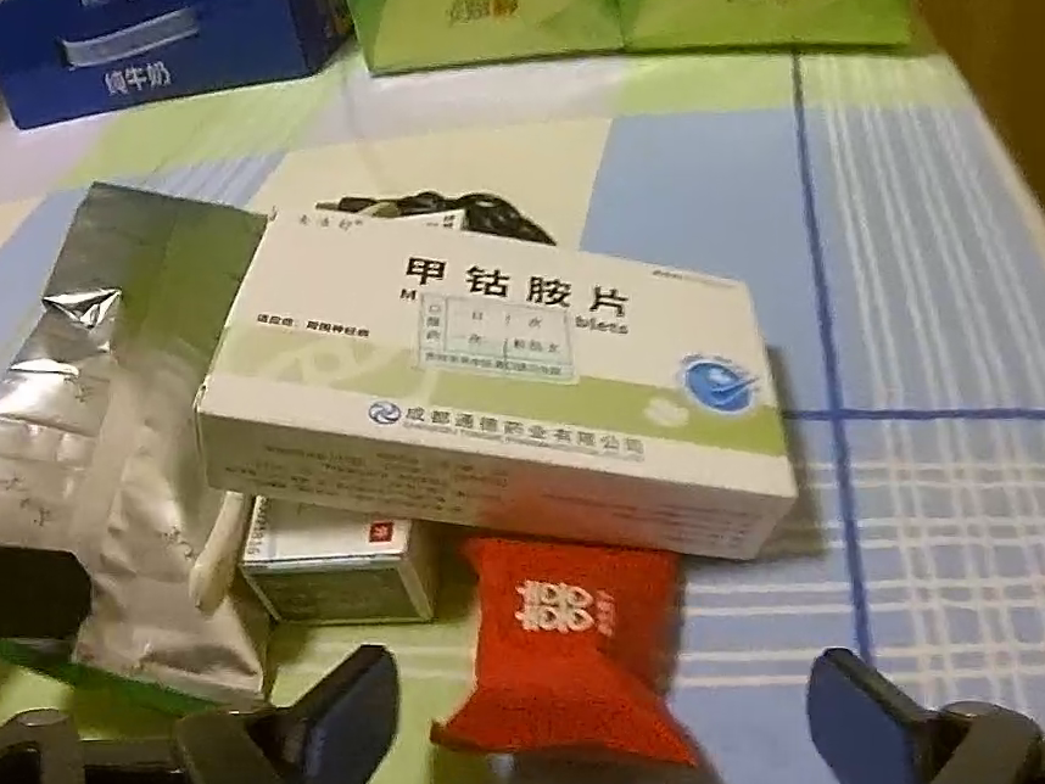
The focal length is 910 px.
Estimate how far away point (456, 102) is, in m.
0.383
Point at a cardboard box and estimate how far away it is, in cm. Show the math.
Location: (391, 370)
Edges: (220, 345), (782, 425)
Size in pixels = sqrt((782 - 220)**2 + (425 - 345)**2) = 568 px
Actual size ~ 12.0 cm
Depth = focal length * actual size / size in pixels = 910 * 12.0 / 568 = 19.2 cm
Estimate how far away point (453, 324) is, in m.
0.192
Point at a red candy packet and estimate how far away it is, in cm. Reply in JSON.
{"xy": [574, 656], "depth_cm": 16.0}
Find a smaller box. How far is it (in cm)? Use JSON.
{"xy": [235, 7], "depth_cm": 40.8}
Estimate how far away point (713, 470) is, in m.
0.183
